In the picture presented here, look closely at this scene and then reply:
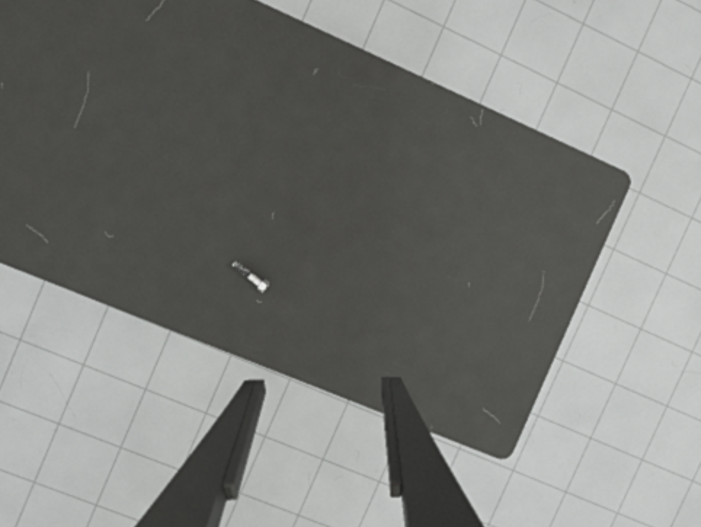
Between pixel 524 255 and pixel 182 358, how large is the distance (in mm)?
256

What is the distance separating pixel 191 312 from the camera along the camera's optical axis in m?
0.268

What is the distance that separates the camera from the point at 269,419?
0.276 meters

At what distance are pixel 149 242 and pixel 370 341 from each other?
0.169m

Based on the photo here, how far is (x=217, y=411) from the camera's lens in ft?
0.900

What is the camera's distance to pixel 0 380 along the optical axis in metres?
0.267

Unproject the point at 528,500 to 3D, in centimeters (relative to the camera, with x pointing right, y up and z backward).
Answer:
(13.6, -18.0, -28.8)

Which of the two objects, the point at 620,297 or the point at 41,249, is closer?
the point at 41,249

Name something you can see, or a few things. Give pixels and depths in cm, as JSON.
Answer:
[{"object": "bolt", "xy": [252, 277], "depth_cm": 26.3}]

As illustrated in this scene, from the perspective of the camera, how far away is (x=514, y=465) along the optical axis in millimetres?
286

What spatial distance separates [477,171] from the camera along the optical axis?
27.4 centimetres

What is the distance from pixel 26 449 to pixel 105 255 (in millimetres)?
148

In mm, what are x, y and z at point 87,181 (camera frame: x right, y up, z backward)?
(-178, 56, -262)

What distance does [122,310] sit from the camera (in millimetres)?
266

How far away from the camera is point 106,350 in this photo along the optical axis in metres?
0.269

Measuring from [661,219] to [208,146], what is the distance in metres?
0.333
